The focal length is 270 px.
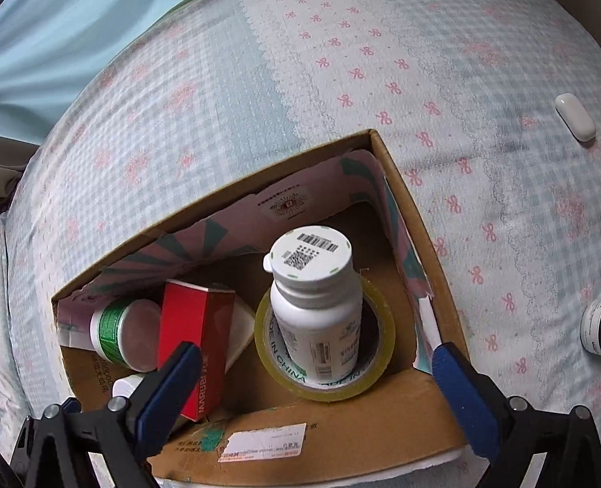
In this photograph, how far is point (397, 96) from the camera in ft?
0.782

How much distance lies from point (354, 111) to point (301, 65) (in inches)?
3.89

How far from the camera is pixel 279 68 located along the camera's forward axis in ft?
0.947

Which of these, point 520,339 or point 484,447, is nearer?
point 484,447

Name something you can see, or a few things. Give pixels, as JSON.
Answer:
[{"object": "yellow tape roll", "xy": [329, 386]}, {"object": "white pill bottle", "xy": [316, 302]}, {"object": "white earbud case", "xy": [575, 117]}]

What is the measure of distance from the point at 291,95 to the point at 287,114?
1.02 inches

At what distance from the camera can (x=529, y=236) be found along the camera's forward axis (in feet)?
0.562

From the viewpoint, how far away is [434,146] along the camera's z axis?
0.220 meters

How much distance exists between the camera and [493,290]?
0.181m

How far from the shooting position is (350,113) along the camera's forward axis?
0.256 m

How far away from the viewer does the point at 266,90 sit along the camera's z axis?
11.47 inches

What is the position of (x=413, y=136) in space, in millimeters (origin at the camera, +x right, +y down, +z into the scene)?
(105, -104, 229)

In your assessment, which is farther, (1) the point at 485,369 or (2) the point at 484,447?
(1) the point at 485,369

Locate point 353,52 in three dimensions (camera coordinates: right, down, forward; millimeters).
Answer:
(58, -225, 257)

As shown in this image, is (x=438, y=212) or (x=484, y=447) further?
(x=438, y=212)

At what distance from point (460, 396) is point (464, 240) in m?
0.158

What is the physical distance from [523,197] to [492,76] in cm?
13.7

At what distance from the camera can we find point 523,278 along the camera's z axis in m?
0.170
